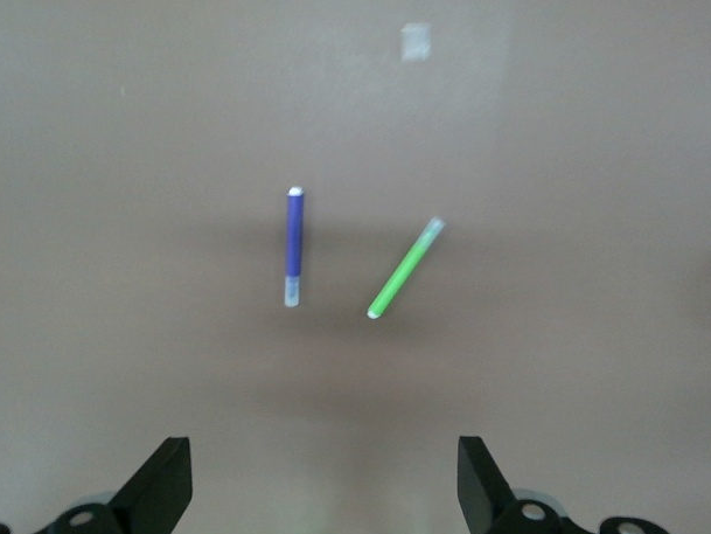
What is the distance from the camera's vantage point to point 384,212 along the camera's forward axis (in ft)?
1.606

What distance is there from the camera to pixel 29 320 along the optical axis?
54.7 cm

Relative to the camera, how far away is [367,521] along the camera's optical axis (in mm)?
609

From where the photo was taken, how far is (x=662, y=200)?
0.472m

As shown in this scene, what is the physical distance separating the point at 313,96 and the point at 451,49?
0.142 m

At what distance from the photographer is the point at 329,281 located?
0.514 meters

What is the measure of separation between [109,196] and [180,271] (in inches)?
4.38

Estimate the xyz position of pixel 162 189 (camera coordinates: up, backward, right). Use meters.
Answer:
(0.084, -0.494, -0.211)

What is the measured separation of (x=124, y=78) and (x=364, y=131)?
9.93 inches

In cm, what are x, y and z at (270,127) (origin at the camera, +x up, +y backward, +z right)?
(14.4, -47.0, -8.8)

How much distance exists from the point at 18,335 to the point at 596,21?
2.396ft

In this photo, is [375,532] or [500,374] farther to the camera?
[375,532]

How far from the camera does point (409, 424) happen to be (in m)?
0.562

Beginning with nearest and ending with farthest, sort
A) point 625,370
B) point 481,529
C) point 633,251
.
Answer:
1. point 481,529
2. point 633,251
3. point 625,370

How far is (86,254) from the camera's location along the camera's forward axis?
20.43 inches

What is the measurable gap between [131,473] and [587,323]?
2.024 ft

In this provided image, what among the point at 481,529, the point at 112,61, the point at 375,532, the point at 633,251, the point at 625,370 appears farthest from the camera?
the point at 375,532

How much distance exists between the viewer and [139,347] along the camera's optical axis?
0.550 m

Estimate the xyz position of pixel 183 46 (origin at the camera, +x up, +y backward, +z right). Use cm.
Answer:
(22.0, -45.2, -17.1)

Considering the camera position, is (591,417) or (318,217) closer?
(318,217)

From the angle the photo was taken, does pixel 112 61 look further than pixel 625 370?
No

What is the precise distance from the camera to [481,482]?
0.393ft

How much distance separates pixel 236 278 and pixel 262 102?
194 millimetres
